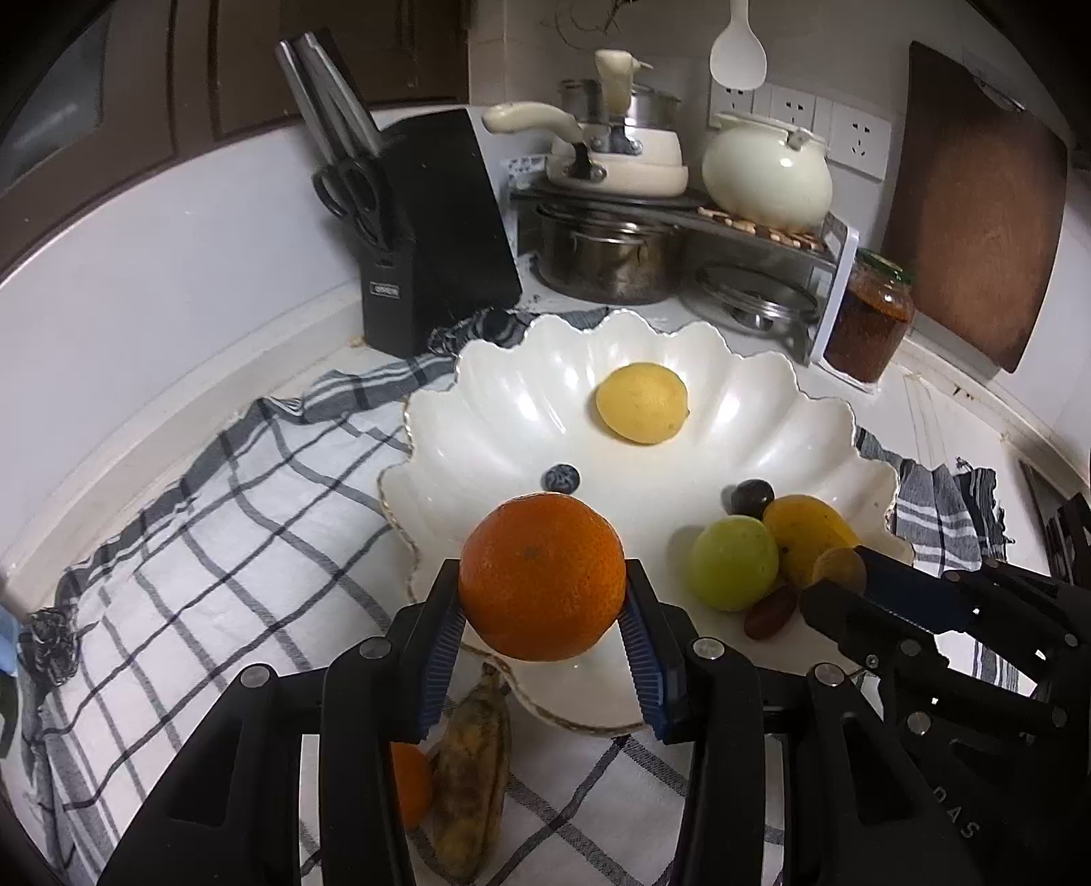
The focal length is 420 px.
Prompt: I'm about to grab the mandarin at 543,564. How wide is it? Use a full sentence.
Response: Side to side, the width of the mandarin at 543,564 is about 0.042 meters.

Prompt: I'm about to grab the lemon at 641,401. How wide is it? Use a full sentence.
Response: Side to side, the width of the lemon at 641,401 is about 0.058 meters.

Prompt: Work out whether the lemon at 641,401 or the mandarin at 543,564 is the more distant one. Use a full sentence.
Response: Of the lemon at 641,401 and the mandarin at 543,564, the more remote from the camera is the lemon.

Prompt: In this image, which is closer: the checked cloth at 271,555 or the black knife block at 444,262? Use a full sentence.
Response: In this photo, of the checked cloth at 271,555 and the black knife block at 444,262, the one closer to the camera is the checked cloth.

